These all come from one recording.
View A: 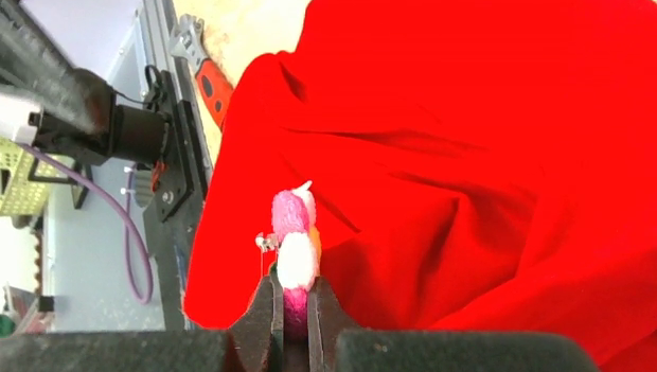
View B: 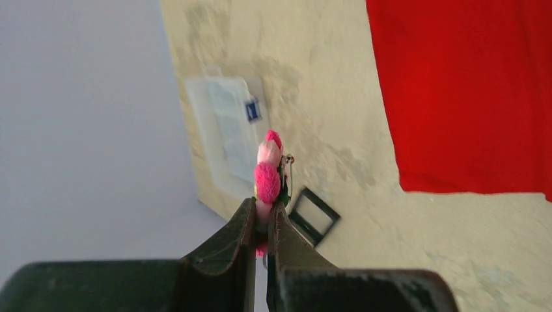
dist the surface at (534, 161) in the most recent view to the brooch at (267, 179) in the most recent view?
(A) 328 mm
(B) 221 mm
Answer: (B) 221 mm
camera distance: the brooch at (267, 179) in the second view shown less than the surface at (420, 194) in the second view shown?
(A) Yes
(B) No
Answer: (A) Yes
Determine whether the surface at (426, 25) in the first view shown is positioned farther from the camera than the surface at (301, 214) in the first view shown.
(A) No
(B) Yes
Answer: (B) Yes
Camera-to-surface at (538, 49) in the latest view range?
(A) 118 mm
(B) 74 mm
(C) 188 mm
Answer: (C) 188 mm
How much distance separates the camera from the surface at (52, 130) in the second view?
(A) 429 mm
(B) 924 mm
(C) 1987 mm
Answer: (A) 429 mm
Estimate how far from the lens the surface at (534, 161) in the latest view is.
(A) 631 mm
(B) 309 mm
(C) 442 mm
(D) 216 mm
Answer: (D) 216 mm
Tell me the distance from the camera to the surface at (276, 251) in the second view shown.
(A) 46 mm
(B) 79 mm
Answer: (B) 79 mm
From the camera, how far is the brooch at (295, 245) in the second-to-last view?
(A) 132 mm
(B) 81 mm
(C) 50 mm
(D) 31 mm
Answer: (A) 132 mm
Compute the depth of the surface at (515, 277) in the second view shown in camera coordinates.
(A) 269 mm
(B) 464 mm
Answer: (A) 269 mm
